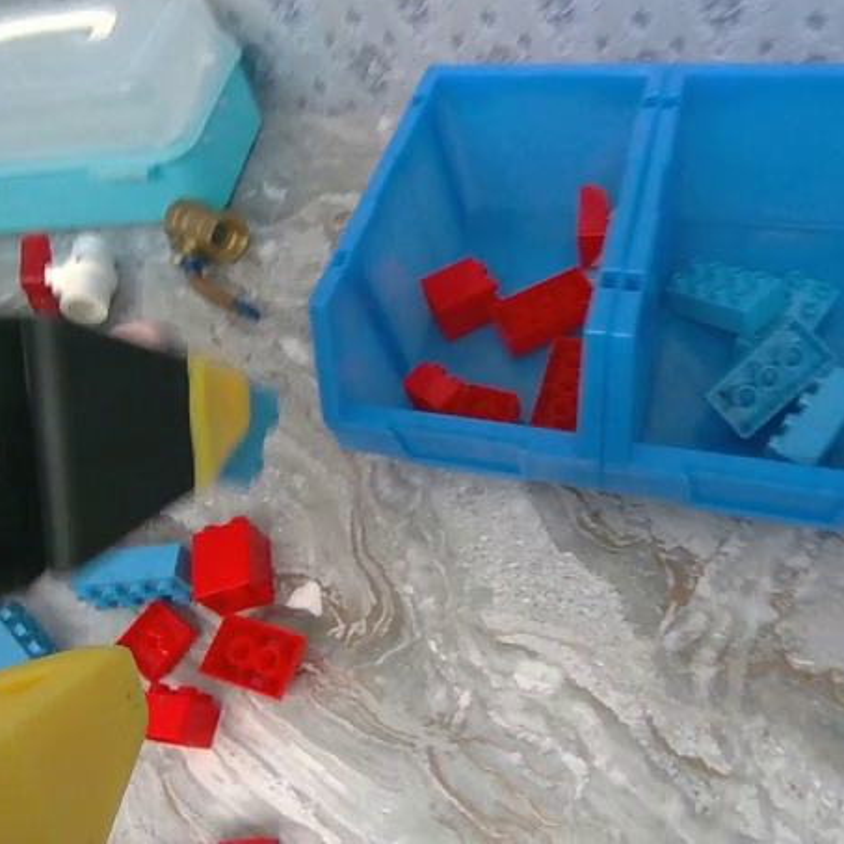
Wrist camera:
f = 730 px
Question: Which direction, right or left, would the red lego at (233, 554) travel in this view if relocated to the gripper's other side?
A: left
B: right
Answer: B

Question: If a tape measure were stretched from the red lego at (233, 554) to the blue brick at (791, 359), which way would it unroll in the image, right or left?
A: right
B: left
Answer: A

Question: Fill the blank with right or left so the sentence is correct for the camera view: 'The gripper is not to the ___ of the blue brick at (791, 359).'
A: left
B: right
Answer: B

